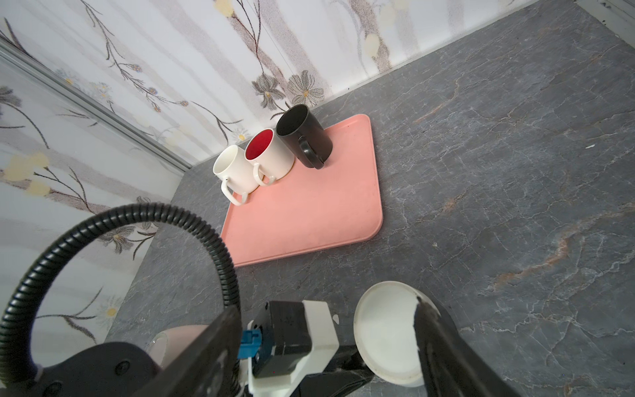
If a plan requires the black mug to be right of the gripper in the camera view, is that requirement met?
[A] yes
[B] no
B

Judging by the camera image, is 'the gripper is not to the right of the black mug' false or true?
[A] true
[B] false
B

